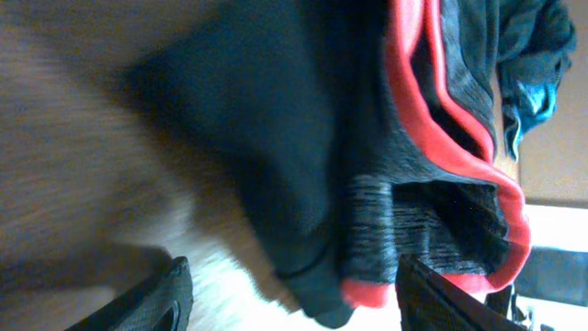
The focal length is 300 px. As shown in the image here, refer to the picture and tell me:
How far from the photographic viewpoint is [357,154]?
0.110 meters

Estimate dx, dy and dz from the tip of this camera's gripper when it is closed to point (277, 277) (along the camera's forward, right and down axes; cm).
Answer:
(3.5, -0.7, 1.5)

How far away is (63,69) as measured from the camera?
0.244ft

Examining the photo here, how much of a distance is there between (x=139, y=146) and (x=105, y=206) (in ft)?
0.062

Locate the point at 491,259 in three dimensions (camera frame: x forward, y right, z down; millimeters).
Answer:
(144, 96, 46)

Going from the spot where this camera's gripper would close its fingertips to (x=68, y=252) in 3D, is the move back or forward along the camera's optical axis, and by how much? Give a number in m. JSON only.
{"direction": "back", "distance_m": 0.020}

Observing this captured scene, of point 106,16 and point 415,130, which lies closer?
point 106,16

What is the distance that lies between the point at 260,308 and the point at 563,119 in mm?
838

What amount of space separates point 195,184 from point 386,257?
0.240ft

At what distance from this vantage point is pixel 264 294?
0.125m

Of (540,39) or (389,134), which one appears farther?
(540,39)

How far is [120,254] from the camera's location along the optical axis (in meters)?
0.084

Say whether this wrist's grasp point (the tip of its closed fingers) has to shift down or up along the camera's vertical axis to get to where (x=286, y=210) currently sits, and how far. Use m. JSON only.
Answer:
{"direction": "up", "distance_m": 0.018}

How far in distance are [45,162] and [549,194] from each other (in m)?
1.038

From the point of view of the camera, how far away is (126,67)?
0.278 feet

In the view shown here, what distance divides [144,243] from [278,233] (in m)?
0.046

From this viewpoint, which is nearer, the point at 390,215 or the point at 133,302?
the point at 133,302

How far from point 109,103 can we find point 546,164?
3.139ft

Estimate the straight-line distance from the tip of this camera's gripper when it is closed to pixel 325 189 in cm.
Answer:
3.1

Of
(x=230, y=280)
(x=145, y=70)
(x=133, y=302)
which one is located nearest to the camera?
(x=133, y=302)

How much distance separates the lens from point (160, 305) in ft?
0.249

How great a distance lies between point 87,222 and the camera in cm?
7.9

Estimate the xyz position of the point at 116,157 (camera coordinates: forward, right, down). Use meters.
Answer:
(0.083, -0.050, -0.002)

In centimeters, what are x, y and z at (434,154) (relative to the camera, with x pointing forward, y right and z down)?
(10.8, 5.0, -0.4)

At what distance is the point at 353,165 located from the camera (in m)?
0.111

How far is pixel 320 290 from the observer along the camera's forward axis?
0.127 m

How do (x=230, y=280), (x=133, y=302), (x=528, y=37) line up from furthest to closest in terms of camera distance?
(x=528, y=37)
(x=230, y=280)
(x=133, y=302)
